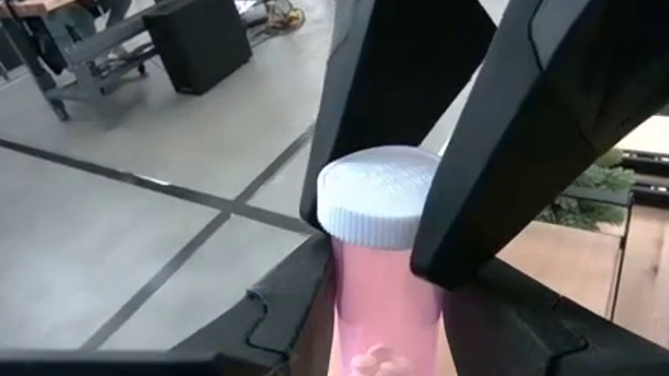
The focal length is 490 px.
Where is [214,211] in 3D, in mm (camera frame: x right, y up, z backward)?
(-527, -101, -2167)

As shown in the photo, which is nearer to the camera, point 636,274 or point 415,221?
point 415,221

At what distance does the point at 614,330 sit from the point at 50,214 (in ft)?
9.221

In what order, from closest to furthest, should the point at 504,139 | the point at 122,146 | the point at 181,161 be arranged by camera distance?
the point at 504,139 → the point at 181,161 → the point at 122,146

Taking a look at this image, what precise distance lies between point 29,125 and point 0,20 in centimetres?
74.6

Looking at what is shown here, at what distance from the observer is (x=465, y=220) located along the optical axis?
75 millimetres

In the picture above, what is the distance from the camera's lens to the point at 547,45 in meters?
0.061

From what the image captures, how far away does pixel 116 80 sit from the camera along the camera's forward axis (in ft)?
11.896

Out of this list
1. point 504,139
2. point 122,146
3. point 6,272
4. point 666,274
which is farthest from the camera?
point 122,146

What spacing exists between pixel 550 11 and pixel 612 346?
1.69 inches

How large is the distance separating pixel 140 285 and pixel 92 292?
20.2 centimetres

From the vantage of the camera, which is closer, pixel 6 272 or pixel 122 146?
pixel 6 272

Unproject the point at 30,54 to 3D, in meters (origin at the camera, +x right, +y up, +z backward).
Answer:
(-1.969, 0.865, -3.173)

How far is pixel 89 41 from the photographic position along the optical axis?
3014 mm

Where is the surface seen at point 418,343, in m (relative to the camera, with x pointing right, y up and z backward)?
(0.018, -0.032, -0.102)

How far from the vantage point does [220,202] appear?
220.9 cm

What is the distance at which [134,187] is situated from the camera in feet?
8.171

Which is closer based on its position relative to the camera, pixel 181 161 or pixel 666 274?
pixel 666 274

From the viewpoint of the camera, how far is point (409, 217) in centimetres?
8.5

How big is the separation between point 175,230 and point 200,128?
0.894 metres

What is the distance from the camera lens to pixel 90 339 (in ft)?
5.717

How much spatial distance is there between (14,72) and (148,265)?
3434 mm

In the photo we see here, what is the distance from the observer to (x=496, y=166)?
2.74 inches
